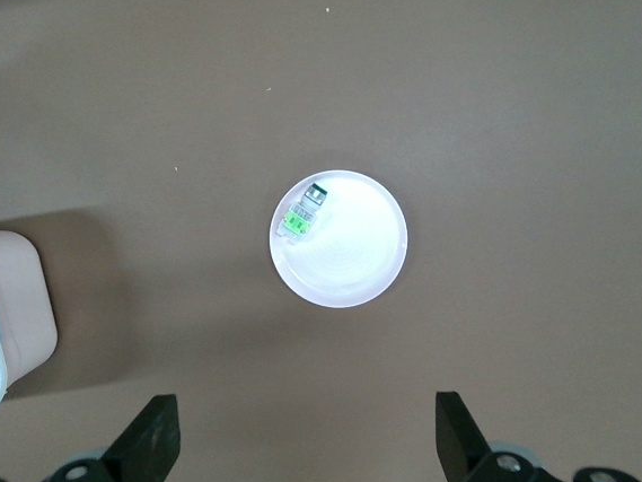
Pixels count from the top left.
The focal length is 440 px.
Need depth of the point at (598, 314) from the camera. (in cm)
58.4 cm.
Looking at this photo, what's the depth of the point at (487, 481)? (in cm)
9.6 cm.
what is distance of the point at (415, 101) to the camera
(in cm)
57.8 cm.
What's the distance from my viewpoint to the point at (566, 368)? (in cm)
59.4 cm.
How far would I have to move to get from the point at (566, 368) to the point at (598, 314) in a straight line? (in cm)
8.7 cm.
